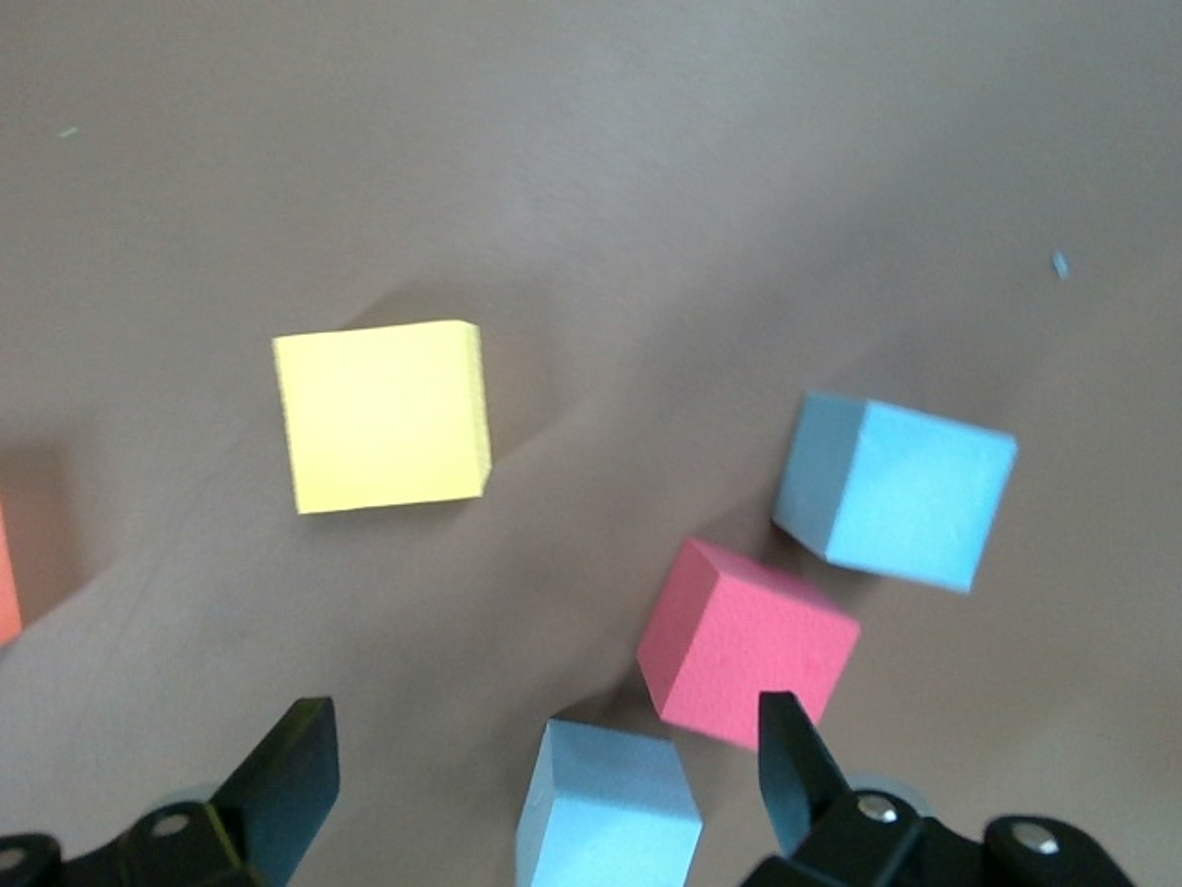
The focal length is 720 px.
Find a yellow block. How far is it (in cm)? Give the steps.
Position in the image: (383, 405)
Edges: (375, 329), (392, 504)
Size in the image = sqrt((392 - 375)^2 + (504 - 329)^2) = 176 px
Real size ≈ 5.9 cm
Depth = focal length * real size / size in the image = 720 * 5.9 / 176 = 24.1 cm
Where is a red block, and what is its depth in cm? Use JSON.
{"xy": [741, 629], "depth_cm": 26.3}
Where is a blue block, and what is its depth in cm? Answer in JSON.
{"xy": [610, 817], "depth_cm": 27.0}
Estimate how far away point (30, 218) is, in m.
0.27
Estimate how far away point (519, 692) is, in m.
0.32
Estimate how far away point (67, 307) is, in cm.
27.9
